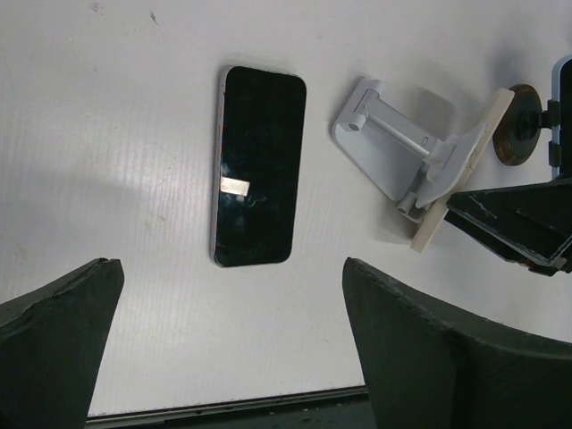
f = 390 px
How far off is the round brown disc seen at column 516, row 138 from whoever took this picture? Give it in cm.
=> 44.3 cm
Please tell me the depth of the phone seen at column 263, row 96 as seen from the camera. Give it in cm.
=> 28.0 cm
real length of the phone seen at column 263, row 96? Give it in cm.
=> 14.4 cm
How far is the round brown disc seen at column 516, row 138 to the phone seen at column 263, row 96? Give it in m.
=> 0.346 m
